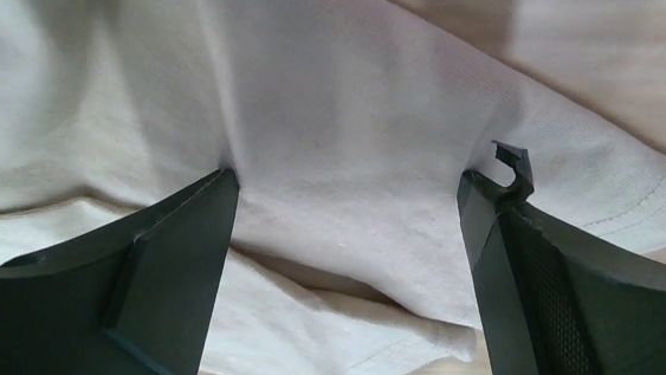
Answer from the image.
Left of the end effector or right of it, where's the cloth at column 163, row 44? Hmm, left.
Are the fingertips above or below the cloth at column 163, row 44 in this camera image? The fingertips appear below the cloth at column 163, row 44 in the camera image.
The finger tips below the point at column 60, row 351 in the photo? No.
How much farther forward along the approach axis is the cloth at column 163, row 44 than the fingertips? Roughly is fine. Roughly 1cm ahead of the tips.
